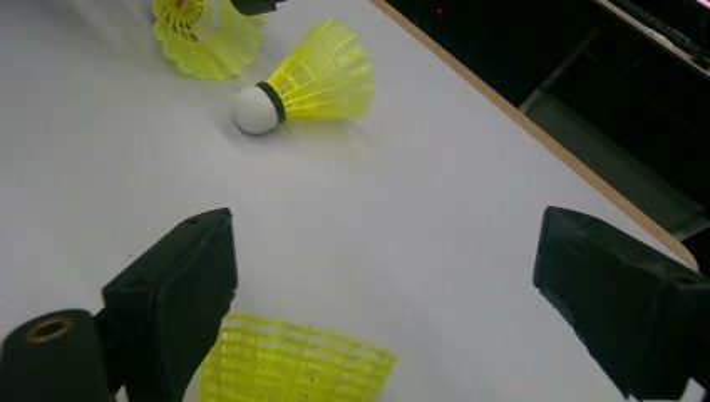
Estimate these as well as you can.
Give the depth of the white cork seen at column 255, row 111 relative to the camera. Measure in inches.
7.9
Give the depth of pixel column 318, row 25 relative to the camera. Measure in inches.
8.8
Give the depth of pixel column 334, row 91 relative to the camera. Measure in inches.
8.7
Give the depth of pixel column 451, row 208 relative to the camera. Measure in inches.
9.9
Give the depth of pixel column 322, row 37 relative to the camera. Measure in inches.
8.6
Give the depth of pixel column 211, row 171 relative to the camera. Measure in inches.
7.4
